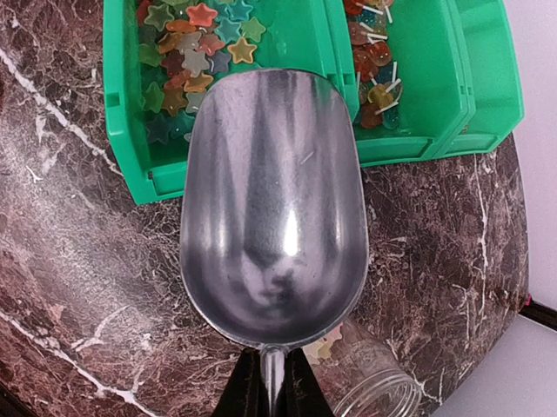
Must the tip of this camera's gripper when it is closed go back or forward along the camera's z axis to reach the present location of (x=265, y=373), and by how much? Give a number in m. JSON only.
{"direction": "back", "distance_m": 0.020}

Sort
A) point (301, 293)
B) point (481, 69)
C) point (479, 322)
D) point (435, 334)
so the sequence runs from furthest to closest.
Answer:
point (479, 322) > point (435, 334) > point (481, 69) > point (301, 293)

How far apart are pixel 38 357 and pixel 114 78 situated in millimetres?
244

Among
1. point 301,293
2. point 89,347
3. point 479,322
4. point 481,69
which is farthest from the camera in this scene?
point 479,322

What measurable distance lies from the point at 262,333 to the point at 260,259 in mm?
23

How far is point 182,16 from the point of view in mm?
175

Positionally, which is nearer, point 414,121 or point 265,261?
point 265,261

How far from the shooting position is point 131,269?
0.678 ft

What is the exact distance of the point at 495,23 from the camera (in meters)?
0.212

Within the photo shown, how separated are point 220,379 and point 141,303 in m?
0.106

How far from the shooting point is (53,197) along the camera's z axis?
179mm

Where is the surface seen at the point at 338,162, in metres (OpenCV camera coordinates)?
(0.023, -0.016, 0.101)

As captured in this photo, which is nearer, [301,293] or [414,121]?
[301,293]

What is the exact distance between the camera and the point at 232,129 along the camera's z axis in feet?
0.326

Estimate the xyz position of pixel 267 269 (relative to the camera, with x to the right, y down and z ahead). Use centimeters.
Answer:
(-0.1, 1.9, 9.0)

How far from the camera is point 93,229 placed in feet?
0.633

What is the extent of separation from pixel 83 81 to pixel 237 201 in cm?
17.4

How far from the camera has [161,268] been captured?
0.214 metres

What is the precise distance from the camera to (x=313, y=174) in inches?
3.85

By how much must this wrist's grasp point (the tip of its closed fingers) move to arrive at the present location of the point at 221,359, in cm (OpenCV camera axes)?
(-4.4, 8.3, 14.8)

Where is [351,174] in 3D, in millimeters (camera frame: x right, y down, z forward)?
(28, -12, 101)

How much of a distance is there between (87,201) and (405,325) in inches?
13.69

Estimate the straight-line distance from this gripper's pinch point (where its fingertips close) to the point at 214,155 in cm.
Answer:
7.3

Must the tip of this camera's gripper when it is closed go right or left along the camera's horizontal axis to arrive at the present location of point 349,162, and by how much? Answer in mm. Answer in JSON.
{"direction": "right", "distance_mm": 28}

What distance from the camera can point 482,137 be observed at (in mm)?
250

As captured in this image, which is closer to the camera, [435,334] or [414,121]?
[414,121]

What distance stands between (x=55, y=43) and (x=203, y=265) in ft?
0.695
